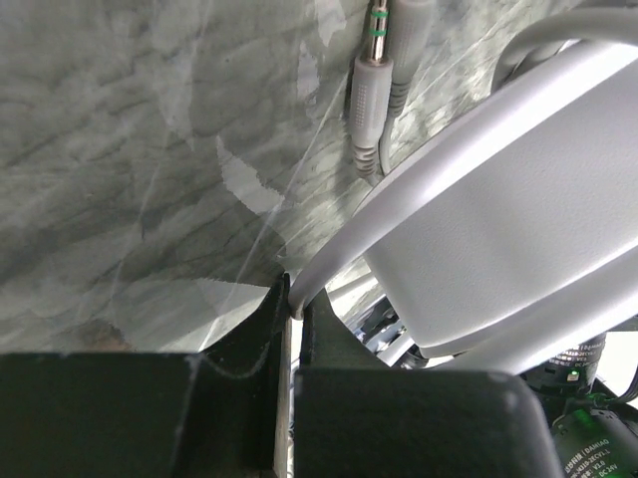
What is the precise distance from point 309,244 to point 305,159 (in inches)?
1.89

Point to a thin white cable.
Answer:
(334, 249)

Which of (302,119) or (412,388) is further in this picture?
(302,119)

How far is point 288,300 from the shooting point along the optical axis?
11.8 centimetres

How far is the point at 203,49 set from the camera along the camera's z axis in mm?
58

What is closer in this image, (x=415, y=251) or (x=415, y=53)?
(x=415, y=53)

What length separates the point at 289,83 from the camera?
0.248 feet

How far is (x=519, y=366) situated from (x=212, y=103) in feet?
0.283

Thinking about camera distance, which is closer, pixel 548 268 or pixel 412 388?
pixel 412 388

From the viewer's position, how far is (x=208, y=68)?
0.201 ft

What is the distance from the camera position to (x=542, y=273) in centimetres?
9.0

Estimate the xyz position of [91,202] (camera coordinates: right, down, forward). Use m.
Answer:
(-0.038, -0.006, 0.064)

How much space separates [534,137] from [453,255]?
0.111ft

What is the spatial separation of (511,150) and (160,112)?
0.072 metres

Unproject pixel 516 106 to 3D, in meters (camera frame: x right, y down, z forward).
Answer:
(0.036, -0.024, 0.070)

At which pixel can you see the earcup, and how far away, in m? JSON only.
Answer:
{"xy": [498, 229], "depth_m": 0.093}

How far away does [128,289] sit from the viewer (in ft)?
0.290

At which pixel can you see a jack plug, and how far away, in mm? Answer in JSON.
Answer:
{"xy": [367, 108], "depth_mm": 91}

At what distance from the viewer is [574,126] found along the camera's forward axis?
8.0cm

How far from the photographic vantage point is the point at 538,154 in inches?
3.32
